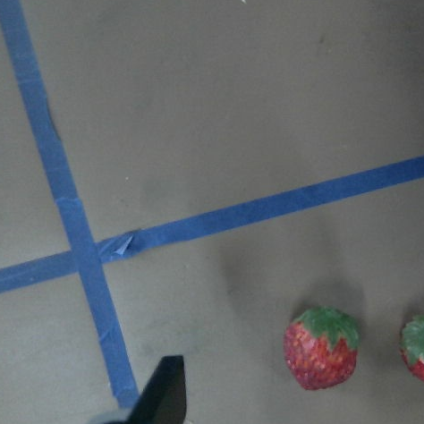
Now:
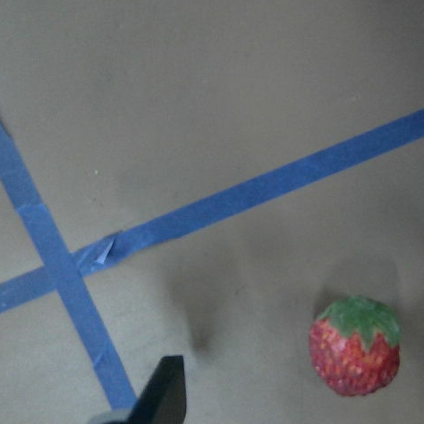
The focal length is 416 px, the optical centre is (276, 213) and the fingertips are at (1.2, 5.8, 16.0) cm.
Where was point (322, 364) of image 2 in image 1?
[293, 358]
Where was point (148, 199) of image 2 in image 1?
[166, 206]
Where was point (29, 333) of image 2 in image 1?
[49, 305]
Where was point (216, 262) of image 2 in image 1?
[215, 265]
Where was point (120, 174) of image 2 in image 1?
[146, 182]
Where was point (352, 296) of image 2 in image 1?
[324, 306]
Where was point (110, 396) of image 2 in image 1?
[109, 367]
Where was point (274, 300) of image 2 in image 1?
[259, 302]
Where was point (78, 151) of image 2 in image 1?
[114, 159]
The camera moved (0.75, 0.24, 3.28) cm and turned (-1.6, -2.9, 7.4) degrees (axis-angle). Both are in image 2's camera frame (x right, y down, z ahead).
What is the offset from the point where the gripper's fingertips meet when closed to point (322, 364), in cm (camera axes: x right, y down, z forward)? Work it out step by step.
Match in image 1: (293, 358)
Lens distortion: small
Corrected for the turn = (293, 358) rotated by (1.6, 2.9, -7.4) degrees = (332, 341)
Parallax in y = 341 − 364 = -23 px
Pixels from centre = 341 − 213 = 128 px
Depth = (focal length × move down − pixels from centre × move ahead) ÷ parallax = (416 × 0.24 − 128 × 3.28) ÷ (-23) = (99.84 − 419.84) ÷ (-23) = -320 ÷ (-23) = 13.9 cm
Right of the camera = (x − centre x) × depth ÷ focal length = (322 − 276) × 13.9 ÷ 416 = 1.5 cm
Down from the camera = (y − centre y) × depth ÷ focal length = (364 − 213) × 13.9 ÷ 416 = 5.0 cm
From the fingertips = (right, down, depth) − fingertips = (1.5, 5.0, 13.9) − (1.2, 5.8, 16.0) = (0.3, -0.8, -2.1) cm
Between the fingers? yes
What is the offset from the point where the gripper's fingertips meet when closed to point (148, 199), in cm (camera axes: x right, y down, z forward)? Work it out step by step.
Match in image 1: (166, 206)
Lens distortion: small
Corrected for the turn = (166, 206) rotated by (1.6, 2.9, -7.4) degrees = (187, 207)
Parallax in x = 187 − 148 = 39 px
Pixels from centre = 187 − 276 = -89 px
Depth = (focal length × move right − pixels from centre × move ahead) ÷ parallax = (416 × 0.75 − (-89) × 3.28) ÷ 39 = (312 − (-291.92)) ÷ 39 = 603.92 ÷ 39 = 15.5 cm
Right of the camera = (x − centre x) × depth ÷ focal length = (148 − 276) × 15.5 ÷ 416 = -4.8 cm
Down from the camera = (y − centre y) × depth ÷ focal length = (199 − 213) × 15.5 ÷ 416 = -0.5 cm
From the fingertips = (right, down, depth) − fingertips = (-4.8, -0.5, 15.5) − (1.2, 5.8, 16.0) = (-6.0, -6.3, -0.5) cm
Between the fingers? no
